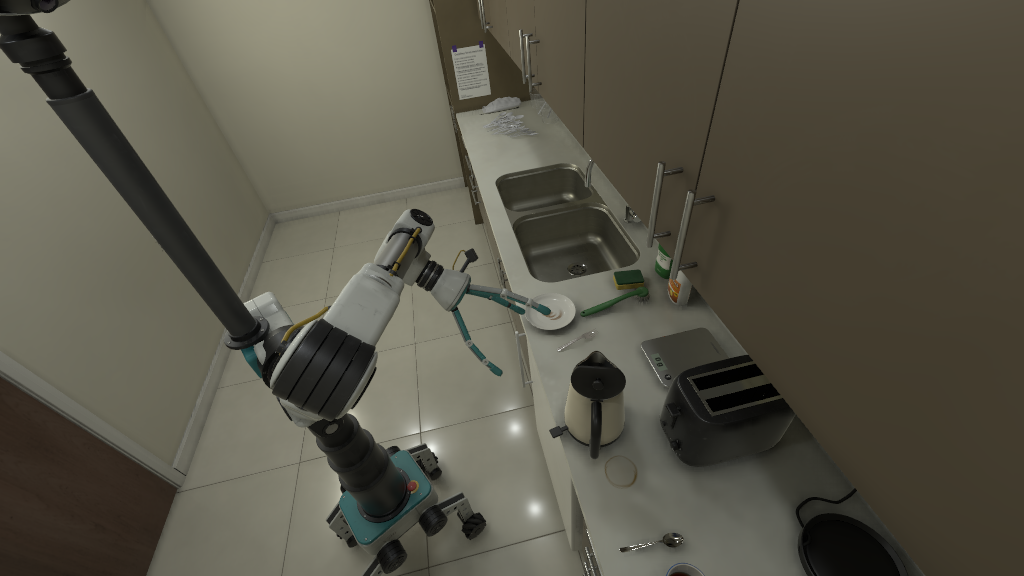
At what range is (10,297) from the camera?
4.908 feet

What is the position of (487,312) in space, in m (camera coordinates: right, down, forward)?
(-0.157, 0.157, 2.720)

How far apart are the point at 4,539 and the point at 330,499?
3.266 feet

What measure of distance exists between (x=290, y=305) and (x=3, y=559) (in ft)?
5.873

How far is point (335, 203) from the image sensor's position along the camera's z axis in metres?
3.759

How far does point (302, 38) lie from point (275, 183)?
1176mm

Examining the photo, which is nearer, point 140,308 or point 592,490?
point 592,490

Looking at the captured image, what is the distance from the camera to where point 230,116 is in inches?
124.02

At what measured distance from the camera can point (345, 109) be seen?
3.285 m

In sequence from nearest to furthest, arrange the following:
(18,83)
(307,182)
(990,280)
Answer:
1. (990,280)
2. (18,83)
3. (307,182)

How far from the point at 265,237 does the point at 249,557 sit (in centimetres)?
249.1

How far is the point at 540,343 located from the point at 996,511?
41.18 inches

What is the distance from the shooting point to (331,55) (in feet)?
9.948

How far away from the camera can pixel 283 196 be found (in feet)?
11.917

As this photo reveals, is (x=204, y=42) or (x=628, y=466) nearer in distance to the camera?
(x=628, y=466)

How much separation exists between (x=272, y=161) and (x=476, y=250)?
1.836 m

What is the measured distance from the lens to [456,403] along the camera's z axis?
88.79 inches

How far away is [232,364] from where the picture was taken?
2609 millimetres

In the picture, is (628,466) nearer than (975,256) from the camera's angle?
No

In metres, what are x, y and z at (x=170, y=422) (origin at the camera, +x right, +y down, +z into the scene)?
(-1.686, 0.664, 2.093)

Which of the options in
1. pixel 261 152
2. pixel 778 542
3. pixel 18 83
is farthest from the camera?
pixel 261 152

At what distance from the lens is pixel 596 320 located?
1.393 metres

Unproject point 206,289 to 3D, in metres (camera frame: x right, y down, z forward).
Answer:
(-0.570, 0.003, 0.790)
